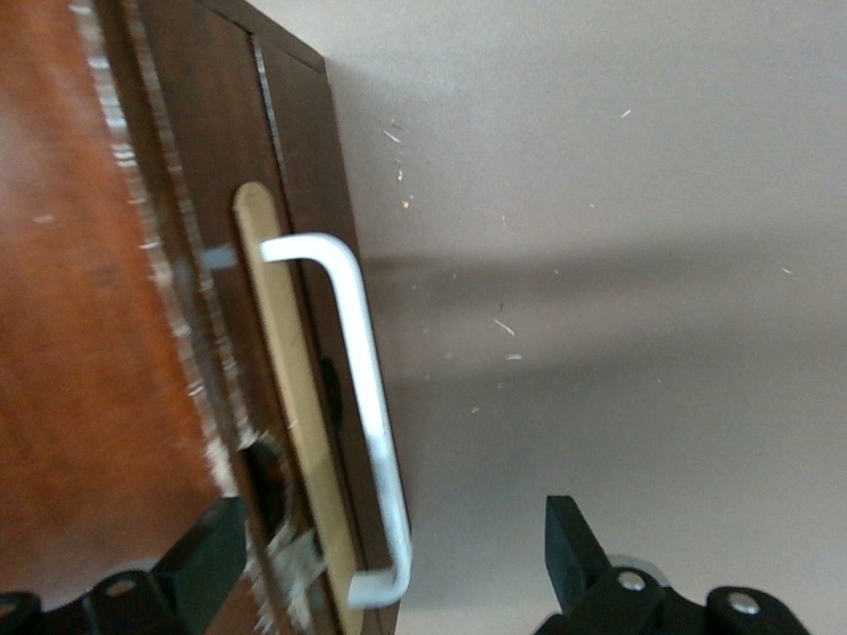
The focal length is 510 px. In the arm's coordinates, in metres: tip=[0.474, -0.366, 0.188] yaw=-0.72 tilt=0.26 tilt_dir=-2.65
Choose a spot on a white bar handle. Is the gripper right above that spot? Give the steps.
White bar handle: at (361, 369)
Going straight down, the gripper lands at: (438, 321)
Error right in the picture: about -0.016 m
Error up in the picture: about 0.034 m (measured parallel to the ground, though from here the point appears below the landing spot)
Picture right, in the arm's axes = (cos(yaw), sin(yaw)) = (cos(-0.72), sin(-0.72)) = (0.752, -0.659)
Picture up, in the arm's axes = (-sin(yaw), cos(yaw)) = (0.659, 0.752)
Move = error right * picture right + error up * picture up = -0.016 * (0.752, -0.659) + 0.034 * (0.659, 0.752) = (0.010, 0.036) m
Target = tip + move = (0.474, -0.366) + (0.010, 0.036) = (0.484, -0.330) m
Length of the move = sqrt(0.010^2 + 0.036^2) = 0.037 m
Lined up (within 0.02 m)? 0.037 >= 0.02, so no
